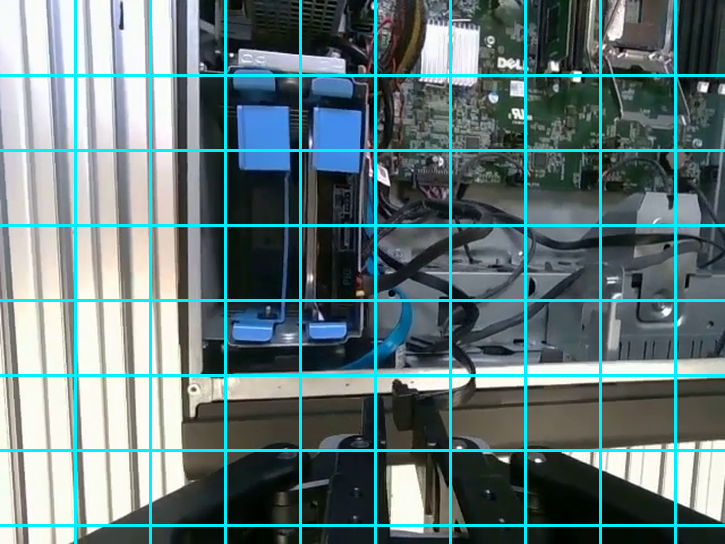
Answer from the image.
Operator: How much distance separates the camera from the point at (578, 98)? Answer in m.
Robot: 0.356 m
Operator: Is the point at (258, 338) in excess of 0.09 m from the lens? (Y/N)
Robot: Y
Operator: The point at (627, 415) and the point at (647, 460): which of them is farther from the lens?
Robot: The point at (647, 460)
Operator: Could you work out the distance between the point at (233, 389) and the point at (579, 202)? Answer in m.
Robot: 0.327 m
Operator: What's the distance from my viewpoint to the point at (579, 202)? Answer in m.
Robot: 0.379 m
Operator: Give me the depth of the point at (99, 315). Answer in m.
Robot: 0.326 m
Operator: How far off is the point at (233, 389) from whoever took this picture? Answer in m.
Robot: 0.181 m
